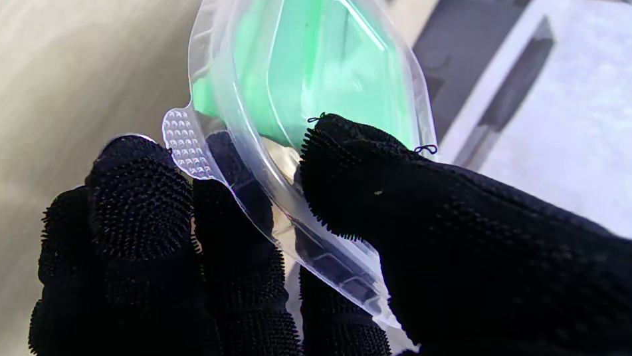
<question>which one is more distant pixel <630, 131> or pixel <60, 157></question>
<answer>pixel <630, 131></answer>
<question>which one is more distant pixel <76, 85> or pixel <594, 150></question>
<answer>pixel <594, 150></answer>
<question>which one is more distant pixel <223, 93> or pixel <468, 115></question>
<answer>pixel <468, 115></answer>
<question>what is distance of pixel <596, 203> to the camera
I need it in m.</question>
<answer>0.459 metres</answer>
